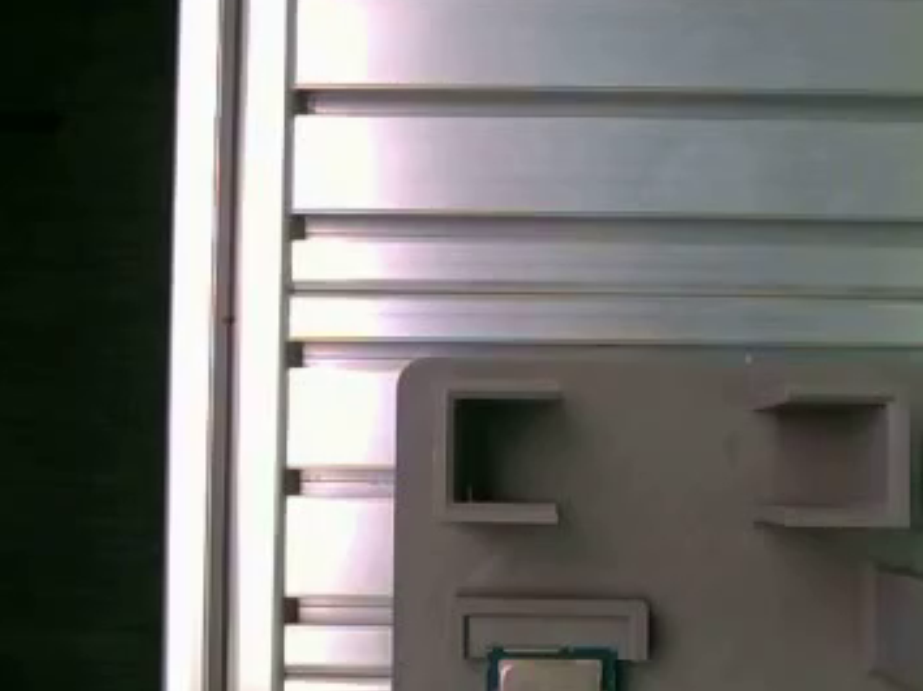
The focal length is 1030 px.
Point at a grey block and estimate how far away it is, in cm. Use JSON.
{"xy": [496, 619], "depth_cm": 30.2}
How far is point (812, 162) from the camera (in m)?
0.322
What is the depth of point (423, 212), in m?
0.323
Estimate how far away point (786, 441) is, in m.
0.312
